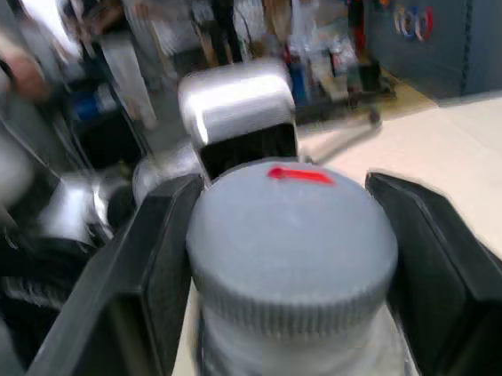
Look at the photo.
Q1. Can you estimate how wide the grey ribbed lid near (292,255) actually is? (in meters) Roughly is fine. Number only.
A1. 0.04

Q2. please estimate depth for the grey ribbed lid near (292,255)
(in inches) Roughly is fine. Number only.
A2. 3

